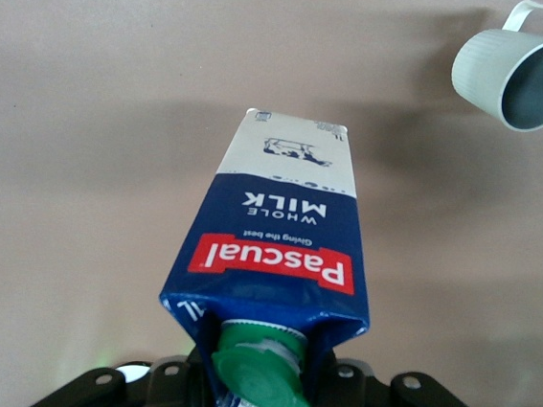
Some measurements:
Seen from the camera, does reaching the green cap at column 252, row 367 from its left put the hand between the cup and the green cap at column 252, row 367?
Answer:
No.
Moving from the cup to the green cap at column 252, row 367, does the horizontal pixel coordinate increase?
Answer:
No.
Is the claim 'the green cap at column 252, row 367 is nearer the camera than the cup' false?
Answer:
No.
